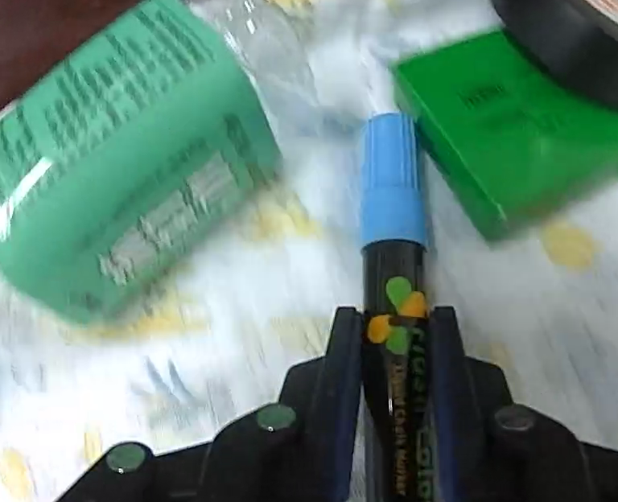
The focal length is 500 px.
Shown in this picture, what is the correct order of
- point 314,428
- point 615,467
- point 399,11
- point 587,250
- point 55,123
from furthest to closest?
point 399,11
point 587,250
point 55,123
point 314,428
point 615,467

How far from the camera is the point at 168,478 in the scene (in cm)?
7.4

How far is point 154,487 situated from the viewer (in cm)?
7.2

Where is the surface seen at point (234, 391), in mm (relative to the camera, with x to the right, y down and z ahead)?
(-21, 38, 131)

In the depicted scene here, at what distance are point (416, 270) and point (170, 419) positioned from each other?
0.080 metres

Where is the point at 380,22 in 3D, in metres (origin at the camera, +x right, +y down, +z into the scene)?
(0.023, -0.080, 0.158)

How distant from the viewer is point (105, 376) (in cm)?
13.9

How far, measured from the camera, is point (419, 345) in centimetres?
10.7

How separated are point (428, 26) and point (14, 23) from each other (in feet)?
0.492

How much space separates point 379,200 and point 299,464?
70 mm

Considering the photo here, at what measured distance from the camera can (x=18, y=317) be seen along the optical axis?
152 millimetres

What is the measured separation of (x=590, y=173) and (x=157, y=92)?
0.114 meters

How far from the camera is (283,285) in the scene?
0.459 ft

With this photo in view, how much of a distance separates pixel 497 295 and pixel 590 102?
6.3cm

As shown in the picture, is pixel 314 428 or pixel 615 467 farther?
pixel 314 428

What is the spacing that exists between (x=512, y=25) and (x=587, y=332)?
9.0 cm

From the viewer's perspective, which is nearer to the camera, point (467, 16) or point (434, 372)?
point (434, 372)

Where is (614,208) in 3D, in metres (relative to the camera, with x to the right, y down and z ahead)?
(0.093, -0.012, 0.130)

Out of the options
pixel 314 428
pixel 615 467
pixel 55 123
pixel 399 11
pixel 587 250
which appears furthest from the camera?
pixel 399 11

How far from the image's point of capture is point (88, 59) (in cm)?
11.3

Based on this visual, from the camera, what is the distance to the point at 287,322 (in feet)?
0.445

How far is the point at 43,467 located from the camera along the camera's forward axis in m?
0.130

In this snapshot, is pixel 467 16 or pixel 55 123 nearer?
pixel 55 123
